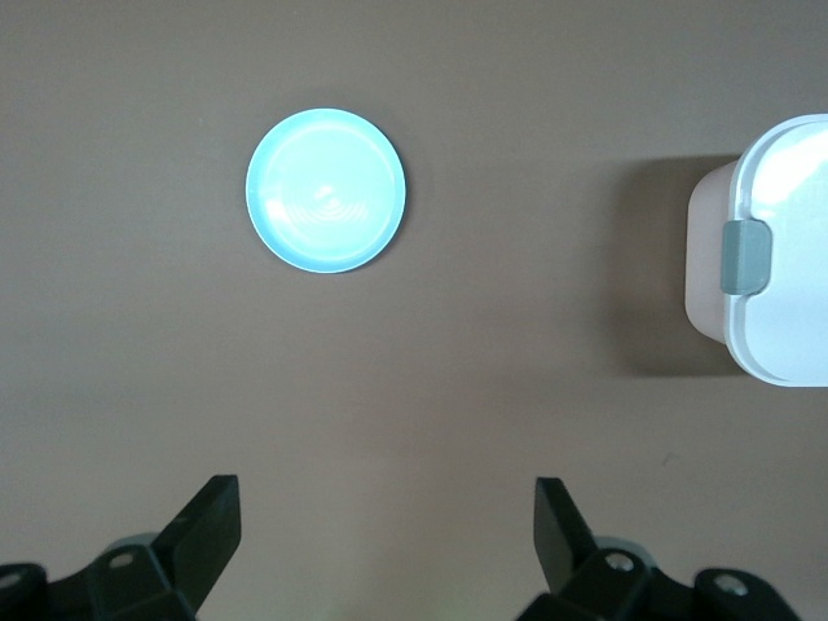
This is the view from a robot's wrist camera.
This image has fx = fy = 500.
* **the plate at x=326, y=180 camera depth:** 586 mm
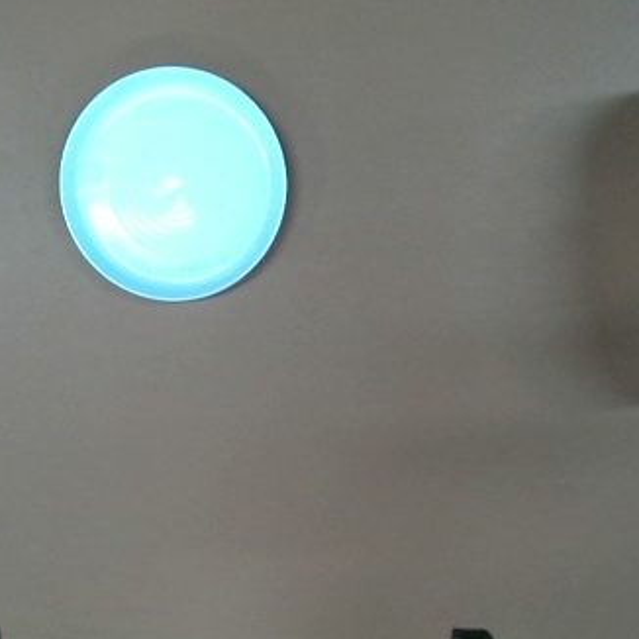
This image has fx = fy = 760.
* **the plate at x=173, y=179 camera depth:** 627 mm
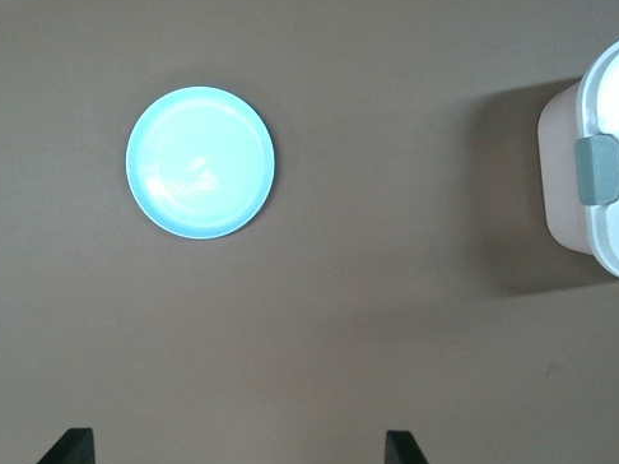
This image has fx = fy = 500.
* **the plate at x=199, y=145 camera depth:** 621 mm
